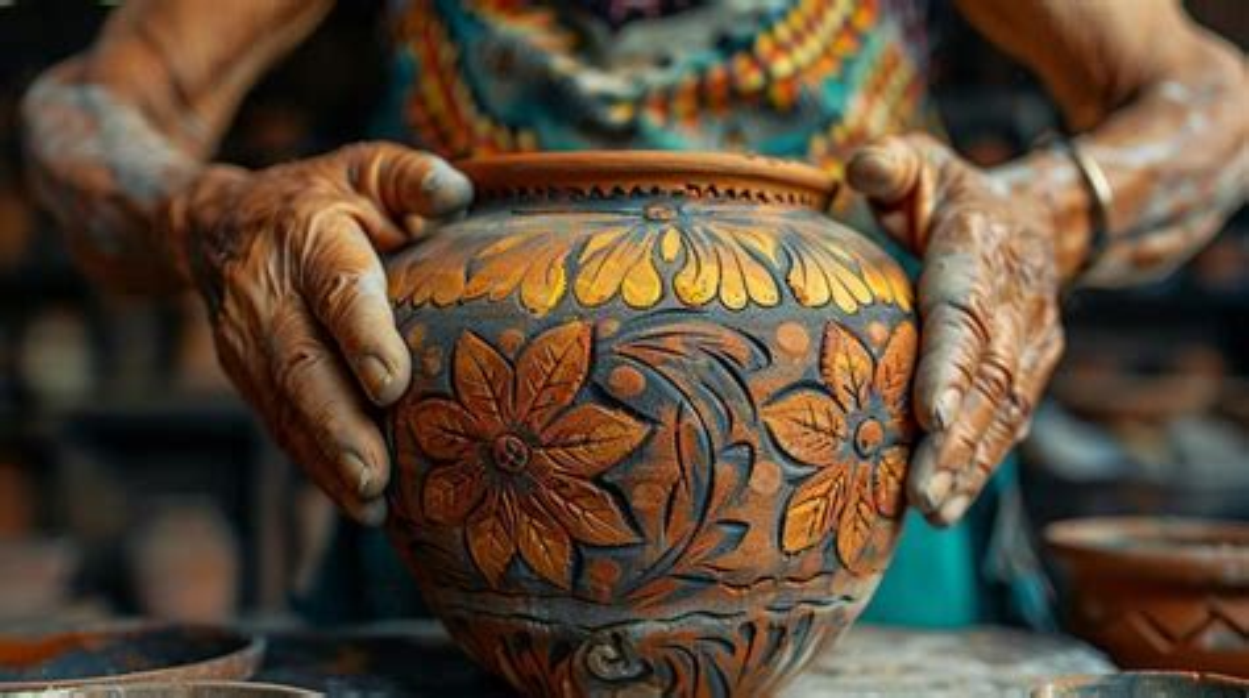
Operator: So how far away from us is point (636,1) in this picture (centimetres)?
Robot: Estimated at 136.1 centimetres.
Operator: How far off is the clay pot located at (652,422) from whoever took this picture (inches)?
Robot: The depth is 42.3 inches.
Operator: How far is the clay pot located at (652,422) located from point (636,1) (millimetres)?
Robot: It's about 358 millimetres.
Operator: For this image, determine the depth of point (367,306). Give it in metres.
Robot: 1.118 metres, roughly.
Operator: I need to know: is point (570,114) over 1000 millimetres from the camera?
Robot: Yes.
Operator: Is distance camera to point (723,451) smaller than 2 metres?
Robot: Yes.
